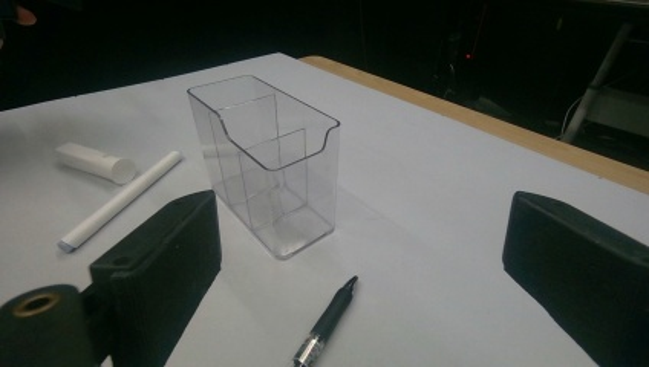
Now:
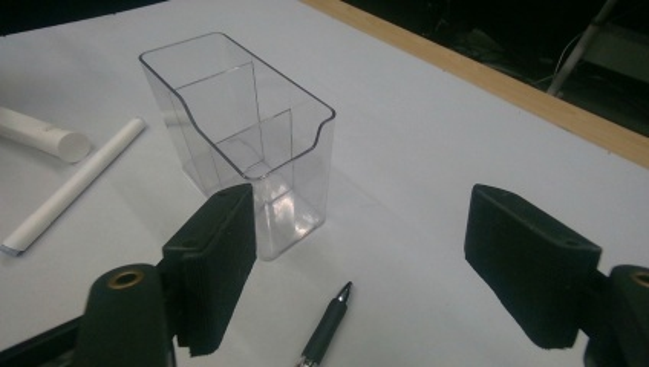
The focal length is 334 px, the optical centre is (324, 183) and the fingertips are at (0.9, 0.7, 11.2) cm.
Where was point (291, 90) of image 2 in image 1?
[305, 112]
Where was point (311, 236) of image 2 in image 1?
[321, 241]
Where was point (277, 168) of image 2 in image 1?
[293, 164]
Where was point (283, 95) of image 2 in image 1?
[299, 117]
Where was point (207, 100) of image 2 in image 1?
[239, 119]
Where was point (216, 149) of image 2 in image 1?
[244, 151]
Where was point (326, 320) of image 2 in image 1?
[334, 305]
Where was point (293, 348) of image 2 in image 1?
[304, 328]
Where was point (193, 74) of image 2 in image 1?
[229, 101]
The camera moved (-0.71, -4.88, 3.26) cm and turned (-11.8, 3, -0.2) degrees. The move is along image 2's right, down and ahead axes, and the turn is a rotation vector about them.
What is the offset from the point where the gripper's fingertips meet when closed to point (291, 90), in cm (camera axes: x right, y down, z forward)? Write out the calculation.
Same point in image 1: (305, 112)
Lens distortion: small
Without the rotation = (305, 112) rotated by (11.8, -3, 0.2) degrees = (286, 35)
Shift in y = 35 - 90 = -55 px
Pixels from centre = 35 - 183 = -148 px
Depth = (focal length * move down - pixels from centre * move ahead) / shift = (334 * (-4.88) - (-148) * 3.26) / (-55) = (-1629.92 - (-482.48)) / (-55) = -1147.44 / (-55) = 20.9 cm
Right of the camera = (x - centre x) * depth / focal length = (291 - 324) * 20.9 / 334 = -2.1 cm
Down from the camera = (y - centre y) * depth / focal length = (90 - 183) * 20.9 / 334 = -5.8 cm
Offset = (right, down, depth) - fingertips = (-2.1, -5.8, 20.9) - (0.9, 0.7, 11.2) = (-3.0, -6.5, 9.7) cm
Between the fingers? no
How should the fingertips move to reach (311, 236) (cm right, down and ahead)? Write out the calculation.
Same point in image 1: (321, 241)
Lens distortion: small
Without the rotation = (321, 241) rotated by (11.8, -3, 0.2) degrees = (304, 172)
Shift in y = 172 - 236 = -64 px
Pixels from centre = 172 - 183 = -11 px
Depth = (focal length * move down - pixels from centre * move ahead) / shift = (334 * (-4.88) - (-11) * 3.26) / (-64) = (-1629.92 - (-35.86)) / (-64) = -1594.06 / (-64) = 24.9 cm
Right of the camera = (x - centre x) * depth / focal length = (311 - 324) * 24.9 / 334 = -1.0 cm
Down from the camera = (y - centre y) * depth / focal length = (236 - 183) * 24.9 / 334 = 4.0 cm
Offset = (right, down, depth) - fingertips = (-1.0, 4.0, 24.9) - (0.9, 0.7, 11.2) = (-1.9, 3.3, 13.7) cm
Between the fingers? no
